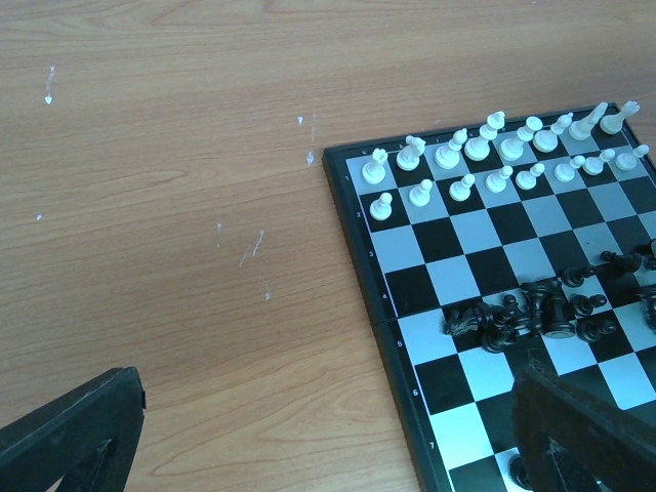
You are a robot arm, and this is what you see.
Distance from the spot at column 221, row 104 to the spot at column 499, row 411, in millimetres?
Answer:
313 mm.
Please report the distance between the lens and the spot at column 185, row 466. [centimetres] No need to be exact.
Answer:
24 cm.
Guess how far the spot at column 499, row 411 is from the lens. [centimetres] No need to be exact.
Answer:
25 cm.
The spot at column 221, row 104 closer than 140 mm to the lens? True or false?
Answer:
False.
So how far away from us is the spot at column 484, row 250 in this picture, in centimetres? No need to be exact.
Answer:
29 cm.
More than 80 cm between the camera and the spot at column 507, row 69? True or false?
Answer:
False.
